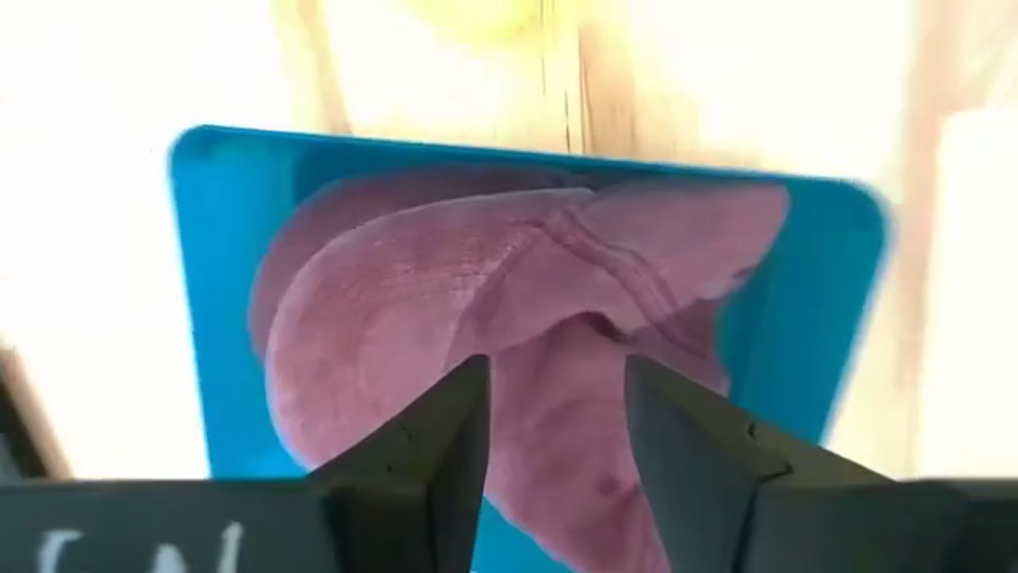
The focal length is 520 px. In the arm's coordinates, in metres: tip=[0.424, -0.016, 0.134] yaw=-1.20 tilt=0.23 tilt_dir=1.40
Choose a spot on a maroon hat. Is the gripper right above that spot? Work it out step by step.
Maroon hat: at (525, 271)
Where the gripper would land: (586, 290)
Offset right in the image ≈ -0.022 m
Offset up in the image ≈ 0.006 m
Image right, in the arm's axes = (cos(yaw), sin(yaw)) = (cos(-1.20), sin(-1.20)) = (0.362, -0.932)
Image up, in the arm's axes = (-sin(yaw), cos(yaw)) = (0.932, 0.362)
Move = offset right × image right + offset up × image up = -0.022 × (0.362, -0.932) + 0.006 × (0.932, 0.362) = (-0.002, 0.023) m
Target = tip + move = (0.424, -0.016) + (-0.002, 0.023) = (0.422, 0.007) m
Distance to move = √((-0.002)² + 0.023²) = 0.023 m
Lined up (within 0.02 m)? 0.023 ≥ 0.02, so no
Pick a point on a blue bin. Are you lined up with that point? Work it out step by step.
Blue bin: at (225, 239)
Where the gripper would land: (586, 290)
Offset right in the image ≈ -0.159 m
Offset up in the image ≈ 0.015 m
Image right, in the arm's axes = (cos(yaw), sin(yaw)) = (cos(-1.20), sin(-1.20)) = (0.362, -0.932)
Image up, in the arm's axes = (-sin(yaw), cos(yaw)) = (0.932, 0.362)
Move = offset right × image right + offset up × image up = -0.159 × (0.362, -0.932) + 0.015 × (0.932, 0.362) = (-0.044, 0.154) m
Target = tip + move = (0.424, -0.016) + (-0.044, 0.154) = (0.380, 0.138) m
Distance to move = √((-0.044)² + 0.154²) = 0.160 m
Lined up (within 0.02 m)? 0.160 ≥ 0.02, so no
